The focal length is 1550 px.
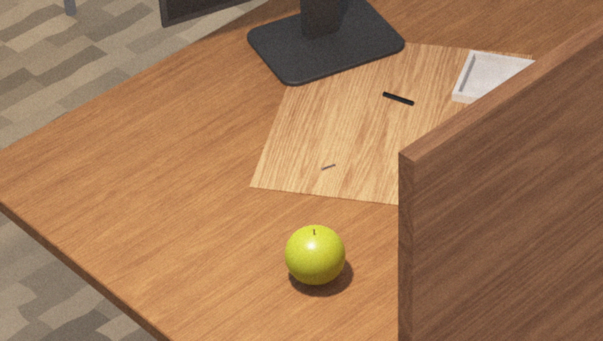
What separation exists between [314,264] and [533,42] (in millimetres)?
660

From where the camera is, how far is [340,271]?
2.111 metres

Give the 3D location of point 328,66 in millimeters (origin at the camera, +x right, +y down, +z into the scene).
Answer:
(42, -165, 2444)

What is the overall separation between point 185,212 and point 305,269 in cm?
24.8

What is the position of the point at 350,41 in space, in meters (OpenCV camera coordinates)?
(0.078, -0.208, 2.492)

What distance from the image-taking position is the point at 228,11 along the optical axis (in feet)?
12.573

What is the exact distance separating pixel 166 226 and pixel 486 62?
599 millimetres

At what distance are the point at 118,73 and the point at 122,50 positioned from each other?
90 mm

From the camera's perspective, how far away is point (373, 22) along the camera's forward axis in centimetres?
253.0

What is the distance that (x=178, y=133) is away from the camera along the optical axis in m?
2.350

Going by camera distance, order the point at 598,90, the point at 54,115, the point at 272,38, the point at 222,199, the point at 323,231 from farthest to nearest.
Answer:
1. the point at 54,115
2. the point at 272,38
3. the point at 222,199
4. the point at 323,231
5. the point at 598,90

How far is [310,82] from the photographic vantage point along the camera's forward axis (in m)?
2.426

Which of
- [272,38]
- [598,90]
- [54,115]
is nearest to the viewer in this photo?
[598,90]

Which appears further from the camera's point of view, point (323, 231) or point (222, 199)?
point (222, 199)

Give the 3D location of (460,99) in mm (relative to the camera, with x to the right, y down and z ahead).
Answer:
(244, -110, 2374)

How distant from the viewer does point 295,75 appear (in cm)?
242.9

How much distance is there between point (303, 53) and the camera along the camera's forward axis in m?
2.472

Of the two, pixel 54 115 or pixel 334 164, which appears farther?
pixel 54 115

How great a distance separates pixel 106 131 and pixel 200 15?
228 millimetres

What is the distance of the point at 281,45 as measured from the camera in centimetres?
249.0

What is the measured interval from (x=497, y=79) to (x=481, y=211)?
917 mm

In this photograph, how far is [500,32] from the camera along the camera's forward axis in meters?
2.516
